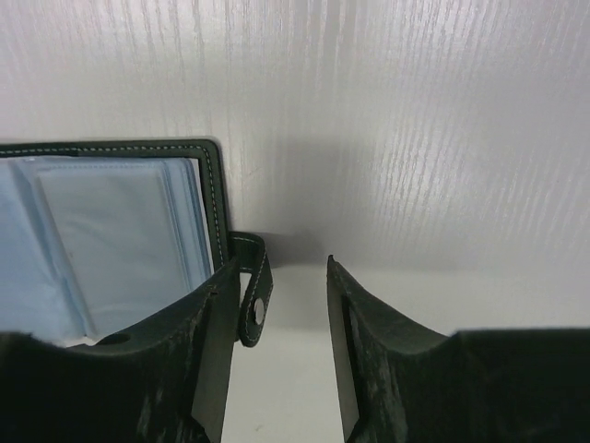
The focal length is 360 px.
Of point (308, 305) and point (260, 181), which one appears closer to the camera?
point (260, 181)

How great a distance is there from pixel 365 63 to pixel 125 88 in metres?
0.089

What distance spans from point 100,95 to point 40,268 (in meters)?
0.089

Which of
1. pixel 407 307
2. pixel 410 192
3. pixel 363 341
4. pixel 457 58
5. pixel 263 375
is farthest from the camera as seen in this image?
pixel 263 375

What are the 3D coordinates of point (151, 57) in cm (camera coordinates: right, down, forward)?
(-5.3, -6.0, 12.9)

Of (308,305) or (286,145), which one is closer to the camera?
(286,145)

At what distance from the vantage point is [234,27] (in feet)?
0.405

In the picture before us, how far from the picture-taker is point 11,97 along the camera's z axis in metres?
0.139

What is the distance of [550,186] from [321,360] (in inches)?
5.24

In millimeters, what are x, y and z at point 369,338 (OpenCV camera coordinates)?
(15, 24, 75)

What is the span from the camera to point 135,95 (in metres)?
0.136

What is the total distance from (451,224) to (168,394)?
12.7 cm

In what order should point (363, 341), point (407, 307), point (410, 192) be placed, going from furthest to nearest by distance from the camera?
1. point (407, 307)
2. point (410, 192)
3. point (363, 341)

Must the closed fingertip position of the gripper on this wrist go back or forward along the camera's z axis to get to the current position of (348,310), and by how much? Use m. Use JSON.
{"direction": "back", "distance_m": 0.052}

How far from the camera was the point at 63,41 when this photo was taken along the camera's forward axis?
129 millimetres

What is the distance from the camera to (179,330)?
0.080m

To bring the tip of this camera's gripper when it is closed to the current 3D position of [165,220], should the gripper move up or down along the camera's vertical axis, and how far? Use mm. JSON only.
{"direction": "up", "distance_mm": 21}

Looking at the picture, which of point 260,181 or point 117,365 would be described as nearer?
point 117,365

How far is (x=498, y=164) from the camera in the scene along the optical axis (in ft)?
0.454

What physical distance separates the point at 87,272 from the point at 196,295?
9.4 centimetres

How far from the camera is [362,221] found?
153 mm

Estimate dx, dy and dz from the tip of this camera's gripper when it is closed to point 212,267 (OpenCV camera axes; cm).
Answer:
(-3.2, 0.0, 1.3)

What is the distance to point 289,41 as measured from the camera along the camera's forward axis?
12.4 centimetres

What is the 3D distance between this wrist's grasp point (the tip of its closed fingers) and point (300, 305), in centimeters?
3.4

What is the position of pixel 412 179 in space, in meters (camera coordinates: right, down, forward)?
(0.046, -0.017, 0.143)

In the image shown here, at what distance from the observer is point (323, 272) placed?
0.545 feet

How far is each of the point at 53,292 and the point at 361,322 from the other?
16.0cm
